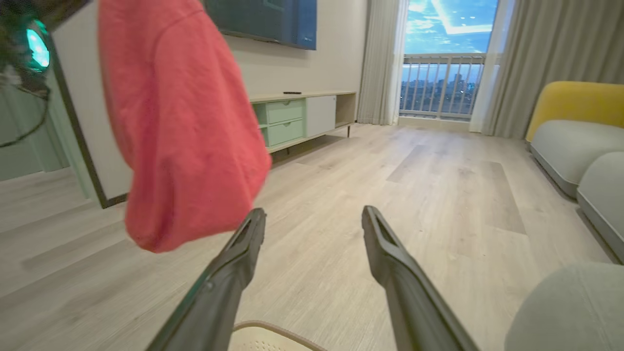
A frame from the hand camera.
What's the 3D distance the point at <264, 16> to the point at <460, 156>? Approximately 6.5 ft
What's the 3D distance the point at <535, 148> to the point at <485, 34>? Approximately 5.9 ft
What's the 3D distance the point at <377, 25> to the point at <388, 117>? Approximately 4.2 ft
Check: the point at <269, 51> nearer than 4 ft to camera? No
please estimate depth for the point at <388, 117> Approximately 11.8 ft
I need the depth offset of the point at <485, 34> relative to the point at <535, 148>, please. Approximately 3.0 ft
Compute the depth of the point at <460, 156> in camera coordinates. Approximately 7.0 ft
